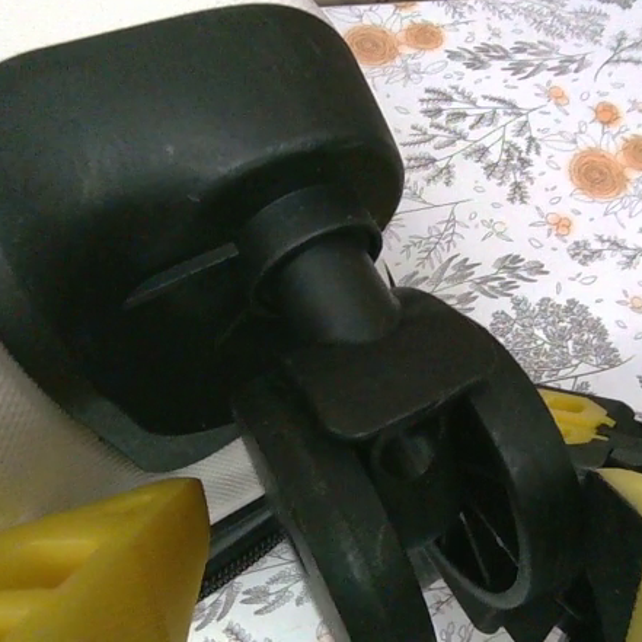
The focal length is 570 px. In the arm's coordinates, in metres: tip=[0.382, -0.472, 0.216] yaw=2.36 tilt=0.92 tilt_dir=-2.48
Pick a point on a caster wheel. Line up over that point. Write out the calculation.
Caster wheel: pixel (498, 502)
Where the gripper would land: (397, 501)
Error right in the picture ≈ 0.014 m
Error up in the picture ≈ -0.001 m
Picture right, in the arm's axes = (cos(yaw), sin(yaw)) = (cos(2.36), sin(2.36)) = (-0.710, 0.704)
Picture up, in the arm's axes = (-sin(yaw), cos(yaw)) = (-0.704, -0.710)
Move = error right · picture right + error up · picture up = 0.014 · (-0.710, 0.704) + (-0.001) · (-0.704, -0.710) = (-0.009, 0.011) m
New position = tip + move = (0.382, -0.472) + (-0.009, 0.011) = (0.373, -0.461) m
Length of the move = √((-0.009)² + 0.011²) = 0.014 m
Lined up before moving (within 0.02 m)? 0.014 < 0.02, so yes
